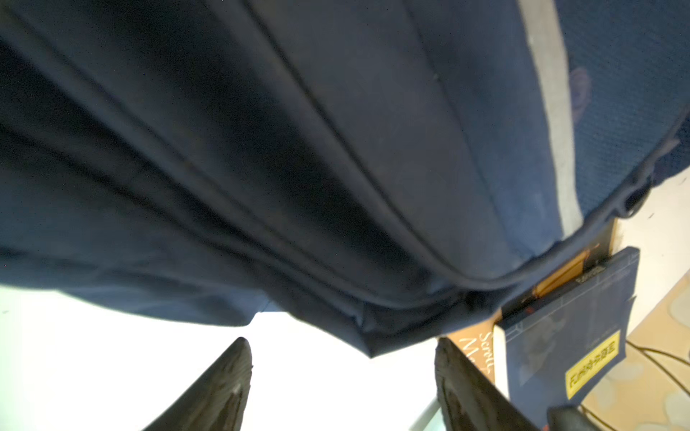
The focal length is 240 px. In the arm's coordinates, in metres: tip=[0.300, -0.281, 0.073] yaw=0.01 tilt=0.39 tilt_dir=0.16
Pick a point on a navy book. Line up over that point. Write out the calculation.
Navy book: at (559, 343)
Going straight down, the gripper lands at: (305, 267)
Offset right in the image ≈ 0.218 m
Offset up in the image ≈ -0.104 m
Image right, in the arm's axes = (cos(yaw), sin(yaw)) = (cos(0.01), sin(0.01)) = (1.000, 0.010)
Image up, in the arm's axes = (-sin(yaw), cos(yaw)) = (-0.010, 1.000)
Move = offset right × image right + offset up × image up = 0.218 × (1.000, 0.010) + (-0.104) × (-0.010, 1.000) = (0.219, -0.102) m
Target = tip + move = (0.300, -0.281) + (0.219, -0.102) = (0.519, -0.383) m
Length of the move = √(0.219² + (-0.102)²) = 0.242 m
Already lined up (within 0.02 m)? 0.242 ≥ 0.02, so no
